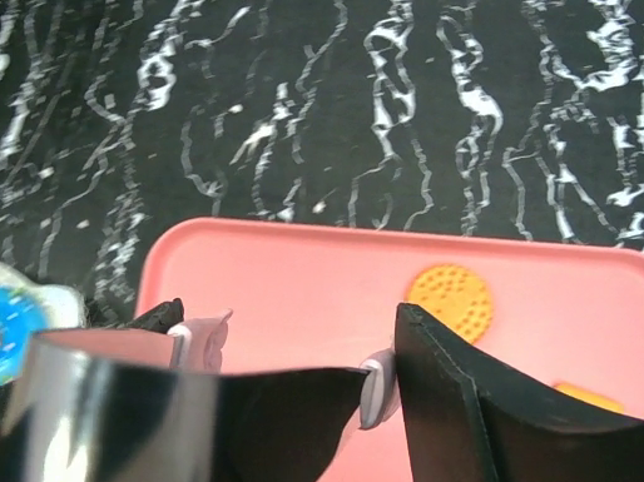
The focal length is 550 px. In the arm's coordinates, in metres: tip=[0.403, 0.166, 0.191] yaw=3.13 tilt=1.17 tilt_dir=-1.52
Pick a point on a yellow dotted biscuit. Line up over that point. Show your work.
Yellow dotted biscuit: pixel (447, 289)
Going straight down, the gripper lands at: (340, 365)
Offset right in the picture ≈ 0.063 m
Offset up in the picture ≈ 0.041 m
Picture right, in the arm's axes = (cos(yaw), sin(yaw)) = (cos(3.13), sin(3.13)) = (-1.000, 0.012)
Picture up, in the arm's axes = (-sin(yaw), cos(yaw)) = (-0.012, -1.000)
Move = offset right × picture right + offset up × picture up = 0.063 × (-1.000, 0.012) + 0.041 × (-0.012, -1.000) = (-0.063, -0.040) m
New position = tip + move = (0.403, 0.166) + (-0.063, -0.040) = (0.340, 0.126) m
Length of the move = √((-0.063)² + (-0.040)²) = 0.075 m
Lined up before the move (within 0.02 m)? 0.075 ≥ 0.02, so no
